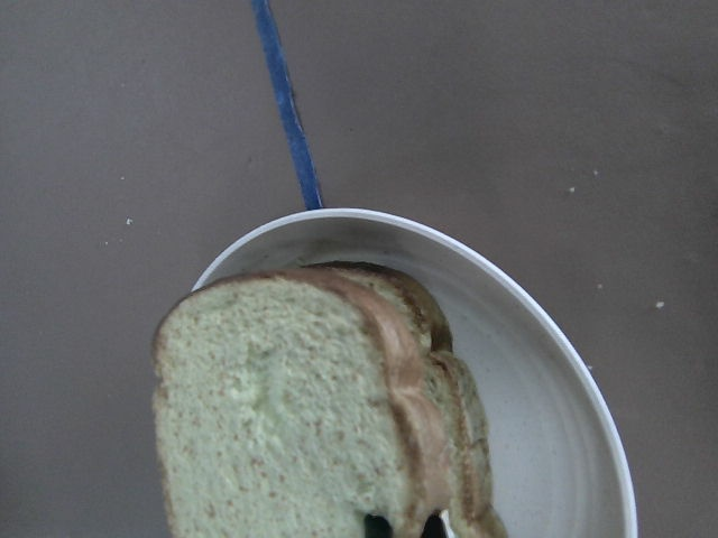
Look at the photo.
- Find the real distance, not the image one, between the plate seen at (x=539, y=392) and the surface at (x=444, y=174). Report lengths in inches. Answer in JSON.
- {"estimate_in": 3.4}
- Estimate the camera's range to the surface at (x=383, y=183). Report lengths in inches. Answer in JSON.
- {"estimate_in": 8.3}
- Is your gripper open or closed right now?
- Mostly closed, at the bread's edge
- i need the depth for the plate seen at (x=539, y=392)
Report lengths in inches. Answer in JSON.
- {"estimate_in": 7.2}
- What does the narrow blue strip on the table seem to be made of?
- Adhesive tape
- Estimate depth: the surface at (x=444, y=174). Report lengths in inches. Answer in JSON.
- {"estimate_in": 7.8}
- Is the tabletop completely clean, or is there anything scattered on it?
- It isn't completely clean, as a few small pale crumbs are scattered on it.
